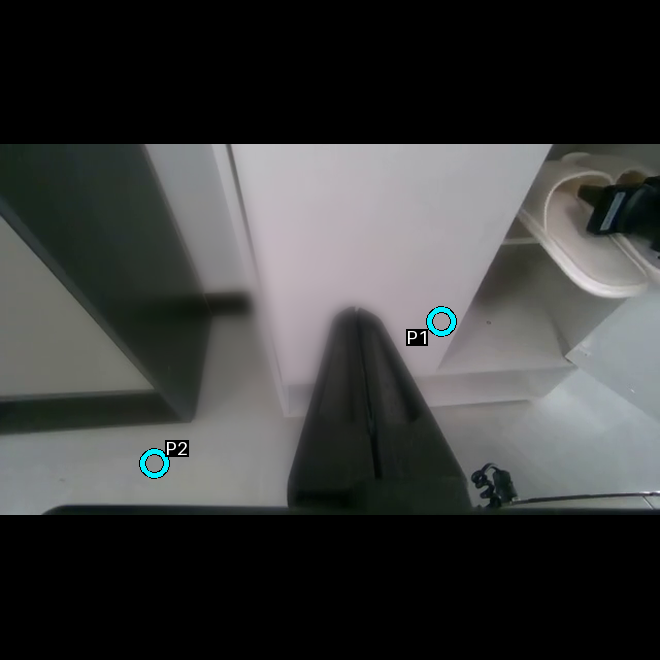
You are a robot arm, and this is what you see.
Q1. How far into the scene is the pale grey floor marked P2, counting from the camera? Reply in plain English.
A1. It's 0.570 m away.

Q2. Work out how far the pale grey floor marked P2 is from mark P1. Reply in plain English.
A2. 0.522 m or so.

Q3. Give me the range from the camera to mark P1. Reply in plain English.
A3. Looks like 0.426 m.

